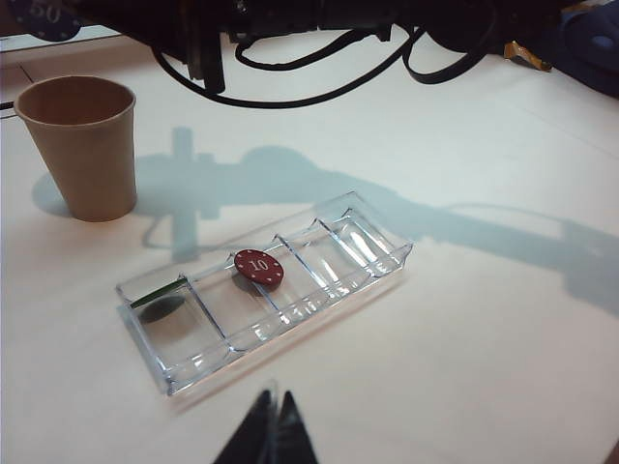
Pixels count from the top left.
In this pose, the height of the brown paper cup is 93 mm.
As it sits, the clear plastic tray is 18 mm tall.
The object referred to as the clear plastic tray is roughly 220 mm long.
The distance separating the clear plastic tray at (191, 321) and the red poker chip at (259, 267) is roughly 63 mm.
